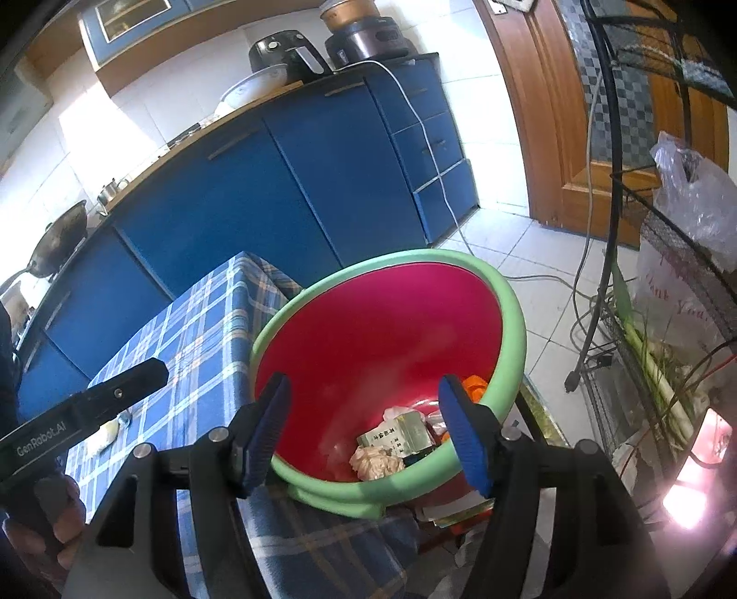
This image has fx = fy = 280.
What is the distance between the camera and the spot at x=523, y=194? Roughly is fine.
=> 104 centimetres.
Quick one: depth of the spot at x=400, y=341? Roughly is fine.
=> 36 centimetres.
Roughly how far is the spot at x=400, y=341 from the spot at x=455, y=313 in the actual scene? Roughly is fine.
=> 9 centimetres.
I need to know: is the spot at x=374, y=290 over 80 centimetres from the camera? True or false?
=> False.
